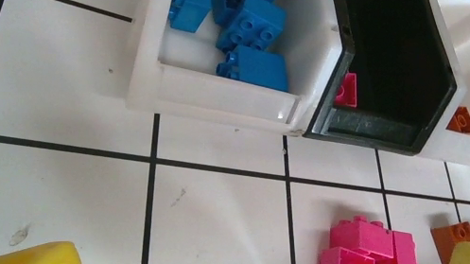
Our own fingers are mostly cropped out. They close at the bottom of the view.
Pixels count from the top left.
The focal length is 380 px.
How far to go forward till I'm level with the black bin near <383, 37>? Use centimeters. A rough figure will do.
29 cm
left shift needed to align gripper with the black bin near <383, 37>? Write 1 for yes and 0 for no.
0
